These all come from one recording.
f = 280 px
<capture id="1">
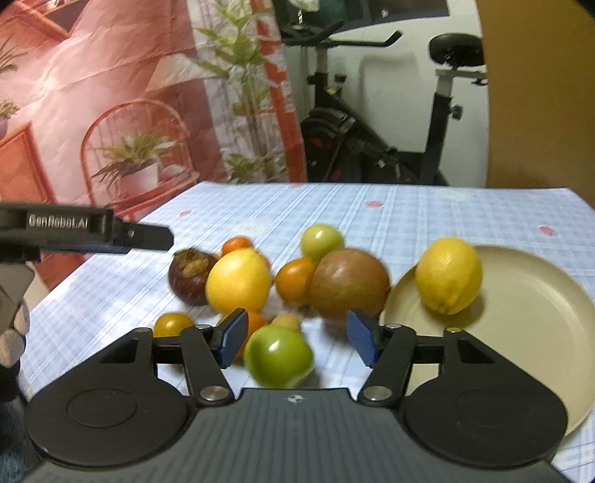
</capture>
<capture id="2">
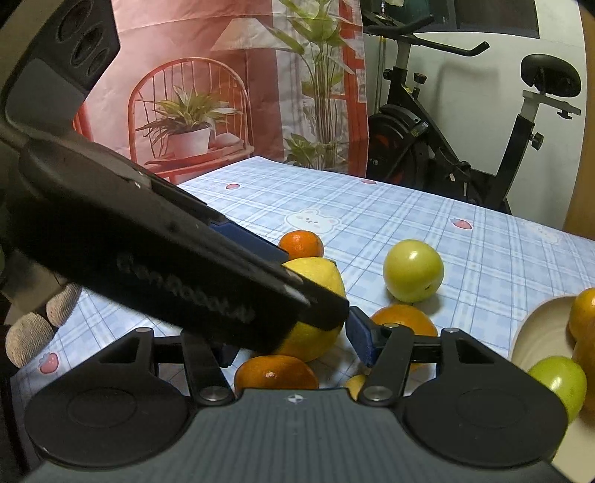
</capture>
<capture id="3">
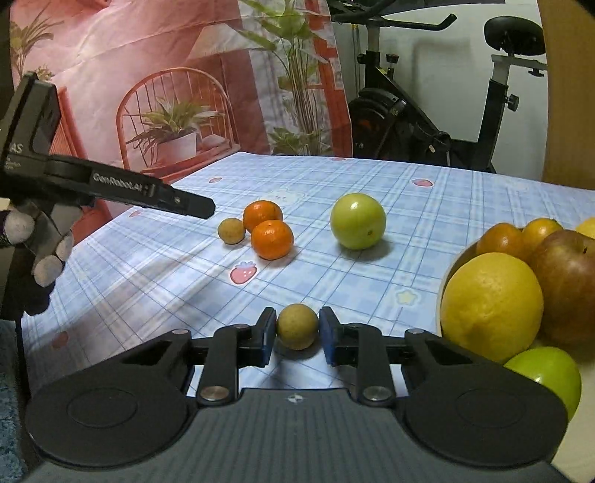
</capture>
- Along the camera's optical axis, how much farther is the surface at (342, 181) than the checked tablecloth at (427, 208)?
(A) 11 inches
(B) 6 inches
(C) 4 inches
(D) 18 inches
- C
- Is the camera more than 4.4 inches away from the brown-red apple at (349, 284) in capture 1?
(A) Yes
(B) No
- A
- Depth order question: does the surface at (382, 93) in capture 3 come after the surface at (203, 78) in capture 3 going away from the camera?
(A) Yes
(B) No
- A
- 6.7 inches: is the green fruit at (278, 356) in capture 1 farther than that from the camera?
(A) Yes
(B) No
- B
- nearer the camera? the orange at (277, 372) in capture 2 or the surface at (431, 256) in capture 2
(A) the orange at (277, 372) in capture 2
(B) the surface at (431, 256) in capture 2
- A
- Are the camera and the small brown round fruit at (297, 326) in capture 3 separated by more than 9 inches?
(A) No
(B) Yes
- A
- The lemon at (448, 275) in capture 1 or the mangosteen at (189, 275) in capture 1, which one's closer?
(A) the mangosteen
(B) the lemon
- B
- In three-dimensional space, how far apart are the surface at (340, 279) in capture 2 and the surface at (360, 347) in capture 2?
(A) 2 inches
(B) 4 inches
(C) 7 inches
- A
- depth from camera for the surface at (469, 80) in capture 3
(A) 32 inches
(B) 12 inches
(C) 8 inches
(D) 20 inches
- A
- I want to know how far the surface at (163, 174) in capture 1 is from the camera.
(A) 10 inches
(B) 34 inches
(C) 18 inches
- B
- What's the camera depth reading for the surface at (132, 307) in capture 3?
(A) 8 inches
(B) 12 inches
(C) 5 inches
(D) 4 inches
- A
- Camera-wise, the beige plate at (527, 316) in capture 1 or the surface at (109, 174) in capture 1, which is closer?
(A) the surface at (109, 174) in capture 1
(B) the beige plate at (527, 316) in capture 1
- B
